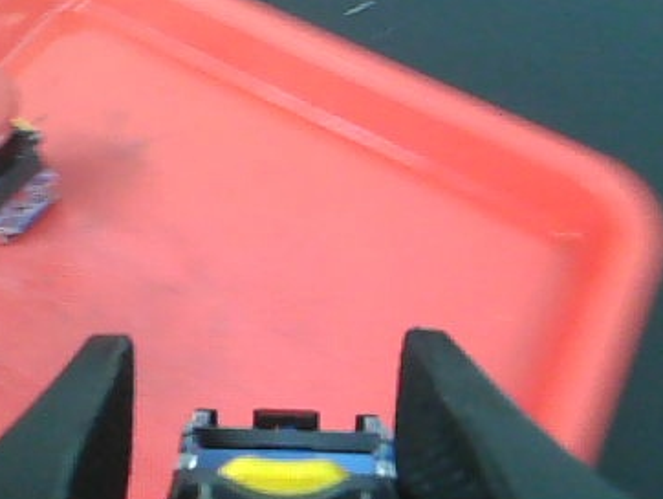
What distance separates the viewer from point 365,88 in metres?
0.417

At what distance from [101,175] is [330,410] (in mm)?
150

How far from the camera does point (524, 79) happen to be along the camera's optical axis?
469mm

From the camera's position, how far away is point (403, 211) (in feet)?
1.370

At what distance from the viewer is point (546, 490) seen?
3.31 inches

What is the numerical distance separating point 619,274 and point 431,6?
190mm

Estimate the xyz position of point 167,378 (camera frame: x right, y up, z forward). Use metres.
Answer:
(-0.066, -0.052, 0.365)

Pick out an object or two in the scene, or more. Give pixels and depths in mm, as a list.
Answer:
- yellow-marked switch (282, 498): 105 mm

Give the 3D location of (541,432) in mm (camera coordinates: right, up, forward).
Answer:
(21, -18, 96)

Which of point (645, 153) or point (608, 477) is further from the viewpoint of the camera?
point (645, 153)

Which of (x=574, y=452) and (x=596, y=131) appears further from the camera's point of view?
(x=596, y=131)

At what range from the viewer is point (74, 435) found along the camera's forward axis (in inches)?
3.48

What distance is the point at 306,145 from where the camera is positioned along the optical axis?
0.430m

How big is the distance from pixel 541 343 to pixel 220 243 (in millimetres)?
142

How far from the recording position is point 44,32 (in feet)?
1.478

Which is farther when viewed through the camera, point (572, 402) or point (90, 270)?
point (90, 270)

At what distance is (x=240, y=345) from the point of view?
37.6 cm

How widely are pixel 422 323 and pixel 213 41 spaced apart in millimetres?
172
